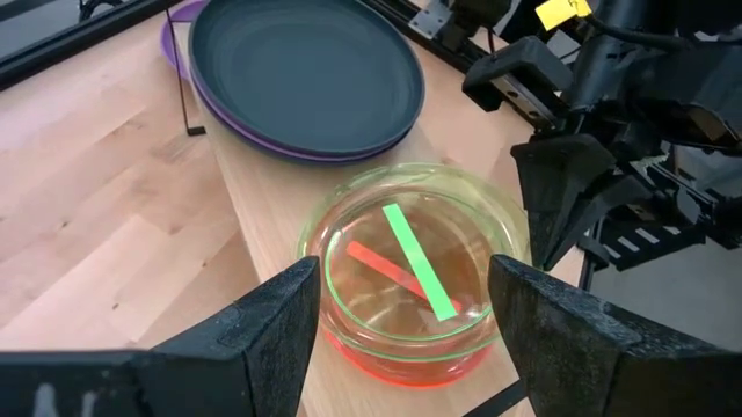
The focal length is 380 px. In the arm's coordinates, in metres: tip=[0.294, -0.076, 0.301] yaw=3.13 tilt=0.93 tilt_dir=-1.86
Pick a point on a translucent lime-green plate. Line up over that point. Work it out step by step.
Translucent lime-green plate: at (405, 261)
Spot straight below the gripper: (274, 384)
Offset right in the picture ≈ 0.073 m
Offset up in the picture ≈ 0.078 m
Picture right, in the arm's axes = (cos(yaw), sin(yaw)) = (cos(3.13), sin(3.13)) = (-1.000, 0.012)
Picture up, in the arm's axes = (-sin(yaw), cos(yaw)) = (-0.012, -1.000)
Move = offset right · picture right + offset up · picture up = 0.073 · (-1.000, 0.012) + 0.078 · (-0.012, -1.000) = (-0.074, -0.077) m
Target = tip + move = (0.294, -0.076) + (-0.074, -0.077) = (0.220, -0.153) m
Length of the move = √((-0.074)² + (-0.077)²) = 0.107 m
Lined up before the move (within 0.02 m)? 0.107 ≥ 0.02, so no
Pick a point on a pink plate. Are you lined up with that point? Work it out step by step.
Pink plate: at (383, 355)
Spot straight below the gripper: (274, 384)
Offset right in the picture ≈ 0.054 m
Offset up in the picture ≈ 0.006 m
Picture right, in the arm's axes = (cos(yaw), sin(yaw)) = (cos(3.13), sin(3.13)) = (-1.000, 0.012)
Picture up, in the arm's axes = (-sin(yaw), cos(yaw)) = (-0.012, -1.000)
Move = offset right · picture right + offset up · picture up = 0.054 · (-1.000, 0.012) + 0.006 · (-0.012, -1.000) = (-0.054, -0.005) m
Target = tip + move = (0.294, -0.076) + (-0.054, -0.005) = (0.240, -0.081) m
Length of the move = √((-0.054)² + (-0.005)²) = 0.054 m
Lined up (within 0.02 m)? 0.054 ≥ 0.02, so no
